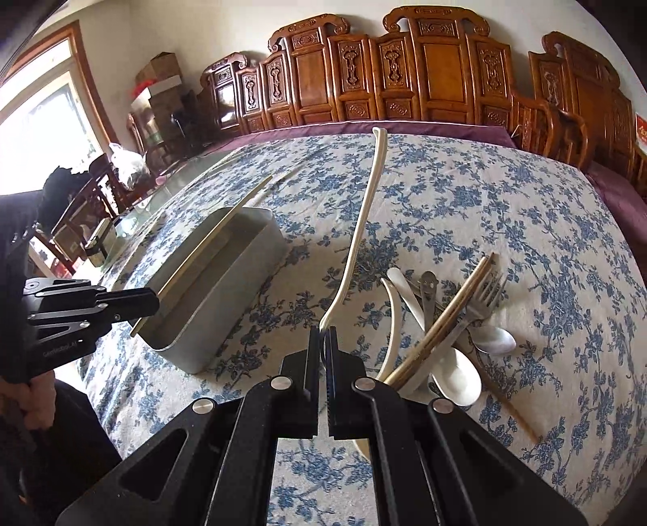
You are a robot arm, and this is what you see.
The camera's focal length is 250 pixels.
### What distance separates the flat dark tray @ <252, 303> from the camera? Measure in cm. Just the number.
Flat dark tray not visible

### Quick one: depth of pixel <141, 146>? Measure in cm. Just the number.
137.8

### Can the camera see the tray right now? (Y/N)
Y

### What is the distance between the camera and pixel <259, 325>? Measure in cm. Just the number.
24.9

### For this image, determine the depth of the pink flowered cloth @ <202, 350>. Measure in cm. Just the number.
Can't see any pink flowered cloth

